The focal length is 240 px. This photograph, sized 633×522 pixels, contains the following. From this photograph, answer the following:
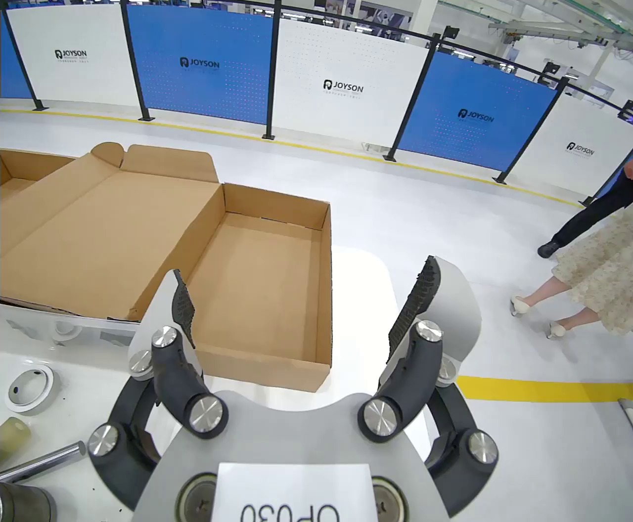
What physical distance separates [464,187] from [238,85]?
2.48m

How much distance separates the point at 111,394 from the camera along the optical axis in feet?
0.80

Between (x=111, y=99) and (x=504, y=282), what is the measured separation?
3.84m

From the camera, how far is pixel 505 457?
796 mm

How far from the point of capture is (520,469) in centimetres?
77.0

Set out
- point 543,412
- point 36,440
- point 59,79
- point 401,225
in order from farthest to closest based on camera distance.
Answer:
1. point 59,79
2. point 401,225
3. point 543,412
4. point 36,440

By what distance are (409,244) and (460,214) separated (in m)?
0.75

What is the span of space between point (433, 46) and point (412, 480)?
120.47 inches

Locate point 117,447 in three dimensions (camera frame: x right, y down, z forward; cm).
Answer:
(-4.9, 5.2, 6.3)

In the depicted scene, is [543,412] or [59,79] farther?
[59,79]

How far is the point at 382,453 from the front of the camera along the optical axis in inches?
2.11

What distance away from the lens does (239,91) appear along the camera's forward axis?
2.40 meters

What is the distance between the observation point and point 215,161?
2003 mm

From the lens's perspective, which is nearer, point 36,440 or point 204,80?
point 36,440

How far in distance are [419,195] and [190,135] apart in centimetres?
221.2

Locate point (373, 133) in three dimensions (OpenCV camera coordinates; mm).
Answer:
(842, -1397, 2661)

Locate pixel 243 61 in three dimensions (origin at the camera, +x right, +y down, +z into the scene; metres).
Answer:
(-0.523, -1.858, 2.220)

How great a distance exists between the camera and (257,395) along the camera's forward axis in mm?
261

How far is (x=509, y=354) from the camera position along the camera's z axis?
108.6 cm

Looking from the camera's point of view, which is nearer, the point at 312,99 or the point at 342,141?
the point at 312,99

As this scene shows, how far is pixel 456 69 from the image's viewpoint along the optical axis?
2120 millimetres

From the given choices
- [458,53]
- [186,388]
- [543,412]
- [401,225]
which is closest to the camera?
[186,388]

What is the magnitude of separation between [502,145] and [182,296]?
3605 mm
